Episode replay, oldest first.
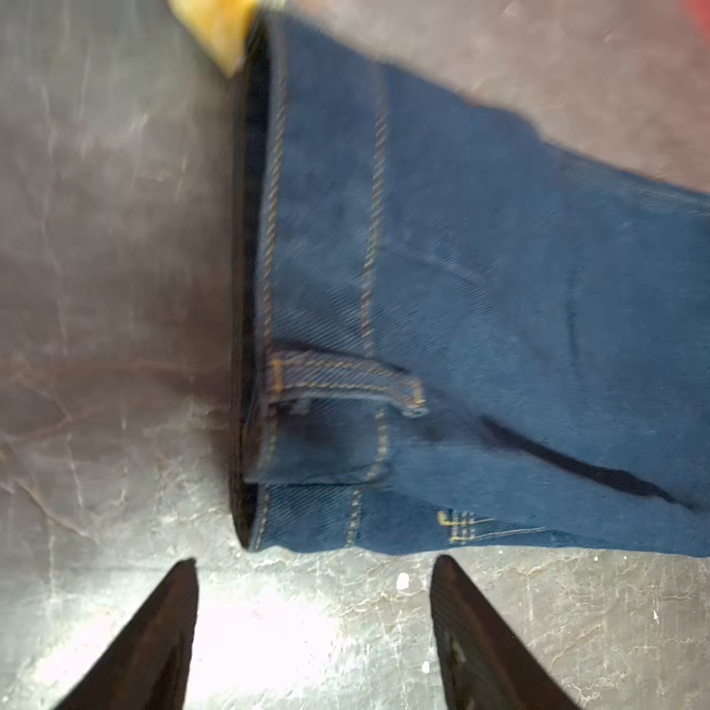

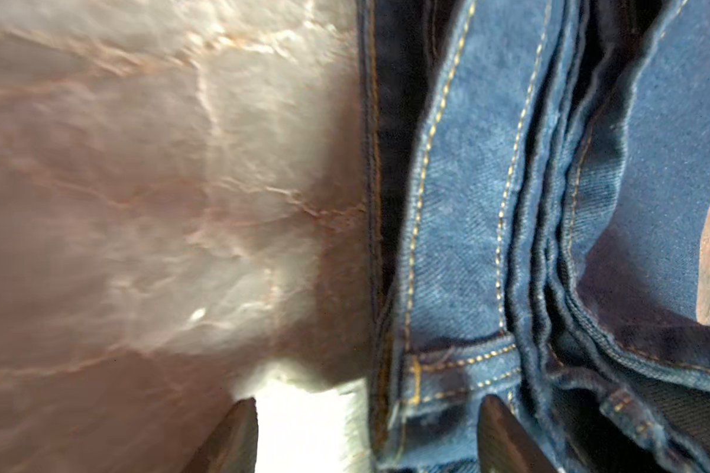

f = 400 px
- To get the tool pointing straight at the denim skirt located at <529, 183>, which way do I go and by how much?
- 4.9 centimeters to the right, then 3.6 centimeters up
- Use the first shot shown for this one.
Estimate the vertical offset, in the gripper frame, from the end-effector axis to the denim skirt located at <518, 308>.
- 1.1 centimeters up
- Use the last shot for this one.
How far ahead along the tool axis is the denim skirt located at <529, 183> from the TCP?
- 4.5 centimeters
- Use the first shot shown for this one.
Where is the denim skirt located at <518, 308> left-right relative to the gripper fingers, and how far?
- 11.2 centimeters to the right
